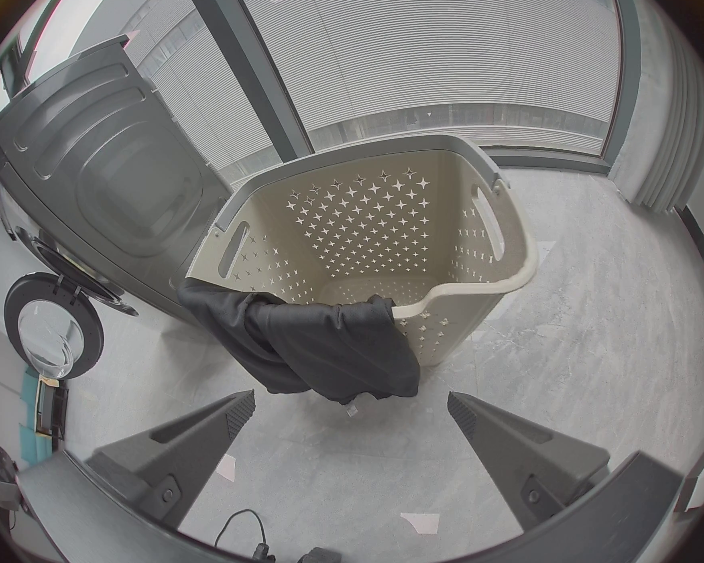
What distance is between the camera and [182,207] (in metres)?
0.385

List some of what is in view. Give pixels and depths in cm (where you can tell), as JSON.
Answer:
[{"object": "garment", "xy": [313, 347], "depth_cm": 20.1}, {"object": "cable", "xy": [262, 531]}]

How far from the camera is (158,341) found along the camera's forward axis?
0.702 metres

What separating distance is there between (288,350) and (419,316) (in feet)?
0.451

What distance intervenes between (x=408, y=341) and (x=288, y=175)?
0.317 meters

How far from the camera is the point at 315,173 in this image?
1.046 ft

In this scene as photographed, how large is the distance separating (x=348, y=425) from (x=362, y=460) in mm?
80

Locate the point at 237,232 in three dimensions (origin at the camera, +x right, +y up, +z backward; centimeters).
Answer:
(-19.3, 8.5, -32.2)

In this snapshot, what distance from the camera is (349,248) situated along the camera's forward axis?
18.68 inches

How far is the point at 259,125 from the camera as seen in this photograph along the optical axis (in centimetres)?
68.9

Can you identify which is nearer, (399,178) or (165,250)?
(399,178)

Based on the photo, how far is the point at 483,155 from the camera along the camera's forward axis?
194 millimetres

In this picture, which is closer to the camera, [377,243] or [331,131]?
[377,243]

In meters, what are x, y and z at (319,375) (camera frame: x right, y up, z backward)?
(-0.042, -0.121, -0.251)

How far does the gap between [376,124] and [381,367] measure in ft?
2.850

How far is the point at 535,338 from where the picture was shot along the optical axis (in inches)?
14.54

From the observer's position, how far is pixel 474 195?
0.774 feet

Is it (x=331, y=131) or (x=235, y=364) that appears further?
(x=331, y=131)
